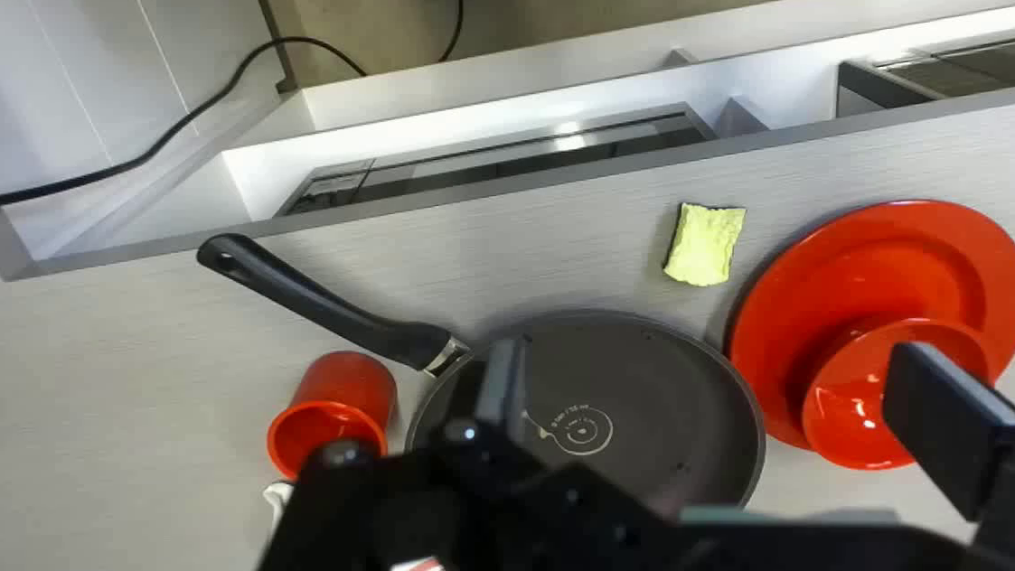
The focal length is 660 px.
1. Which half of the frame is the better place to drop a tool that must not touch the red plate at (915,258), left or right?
left
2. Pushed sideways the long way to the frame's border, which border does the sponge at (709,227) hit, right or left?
left
